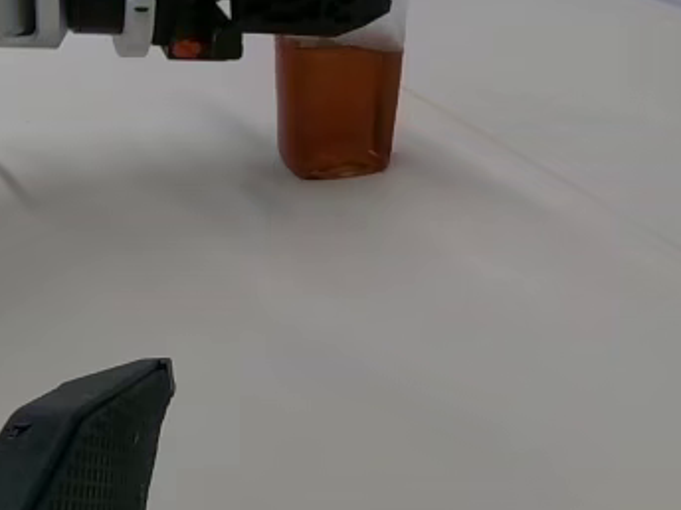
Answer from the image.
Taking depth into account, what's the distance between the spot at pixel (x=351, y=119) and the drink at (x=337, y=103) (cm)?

1.1 centimeters

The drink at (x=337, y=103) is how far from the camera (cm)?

37.8 centimeters

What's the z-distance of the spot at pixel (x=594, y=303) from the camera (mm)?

309 millimeters

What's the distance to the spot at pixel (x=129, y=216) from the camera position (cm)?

35.2 centimeters

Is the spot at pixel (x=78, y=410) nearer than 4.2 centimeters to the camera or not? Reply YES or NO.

NO

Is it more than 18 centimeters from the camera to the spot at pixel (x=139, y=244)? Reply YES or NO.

YES

